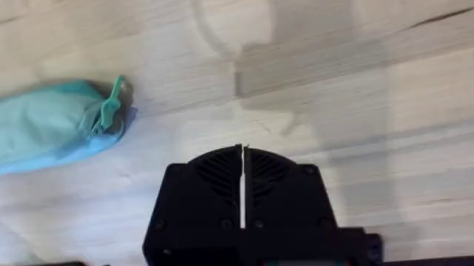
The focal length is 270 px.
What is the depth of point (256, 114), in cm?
30.1
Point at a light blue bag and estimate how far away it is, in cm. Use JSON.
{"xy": [61, 123], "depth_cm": 25.2}
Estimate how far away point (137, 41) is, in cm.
26.9
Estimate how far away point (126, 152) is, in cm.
34.5
